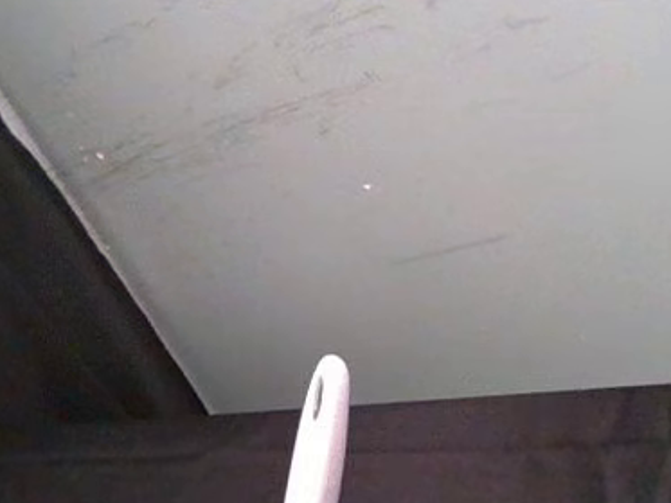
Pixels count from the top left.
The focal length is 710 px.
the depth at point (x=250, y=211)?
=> 0.818 meters.
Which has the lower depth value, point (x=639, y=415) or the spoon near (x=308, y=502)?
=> The spoon near (x=308, y=502).
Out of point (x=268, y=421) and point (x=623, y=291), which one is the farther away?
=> Point (x=623, y=291).
